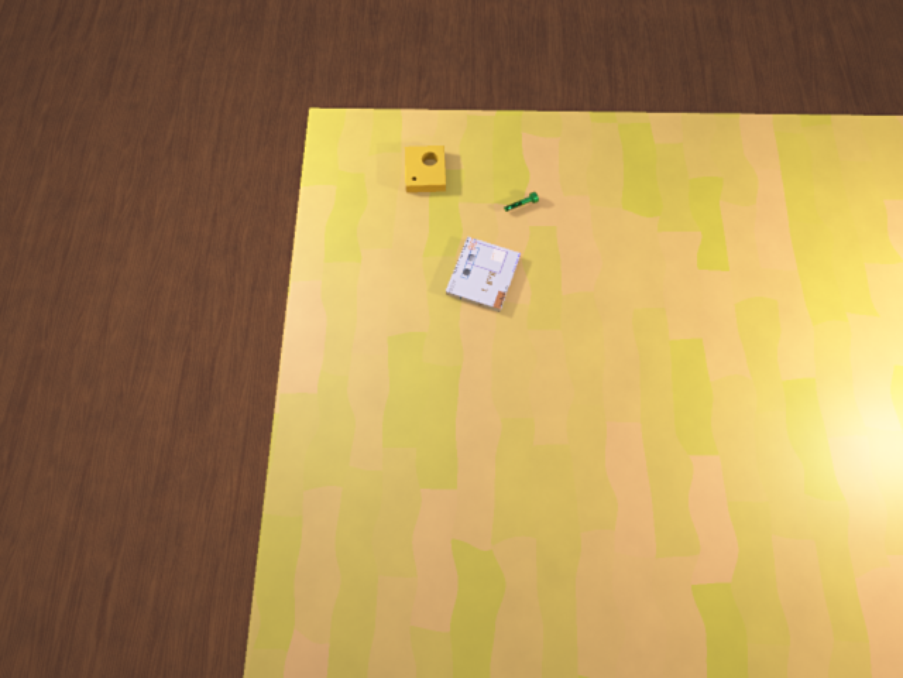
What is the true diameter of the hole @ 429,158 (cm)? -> approximately 2 cm
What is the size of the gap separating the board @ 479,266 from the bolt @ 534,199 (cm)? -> approximately 5 cm
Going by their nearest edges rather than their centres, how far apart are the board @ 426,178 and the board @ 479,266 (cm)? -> approximately 8 cm
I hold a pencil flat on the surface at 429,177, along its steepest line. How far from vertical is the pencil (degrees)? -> approximately 89°
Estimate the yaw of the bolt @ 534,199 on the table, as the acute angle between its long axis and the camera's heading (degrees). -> approximately 65°
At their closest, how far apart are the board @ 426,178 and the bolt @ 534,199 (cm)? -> approximately 8 cm
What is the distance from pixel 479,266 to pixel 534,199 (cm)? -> approximately 12 cm
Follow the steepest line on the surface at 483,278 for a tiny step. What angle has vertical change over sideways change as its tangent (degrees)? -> approximately 0°
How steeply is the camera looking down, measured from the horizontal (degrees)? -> approximately 69°
